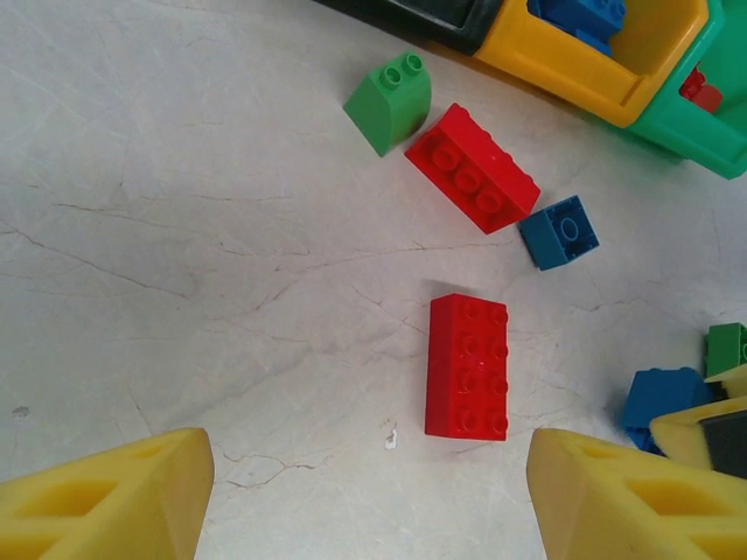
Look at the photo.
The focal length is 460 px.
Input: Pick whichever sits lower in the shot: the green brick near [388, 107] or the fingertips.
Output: the fingertips
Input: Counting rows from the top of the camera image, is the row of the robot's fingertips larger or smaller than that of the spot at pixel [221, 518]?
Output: smaller
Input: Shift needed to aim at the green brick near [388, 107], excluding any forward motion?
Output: right by 0.9 centimetres, up by 5.2 centimetres
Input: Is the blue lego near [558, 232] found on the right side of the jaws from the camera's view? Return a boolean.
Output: true
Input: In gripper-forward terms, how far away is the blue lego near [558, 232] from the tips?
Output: 17.2 centimetres
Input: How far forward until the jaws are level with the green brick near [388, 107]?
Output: 15.3 centimetres
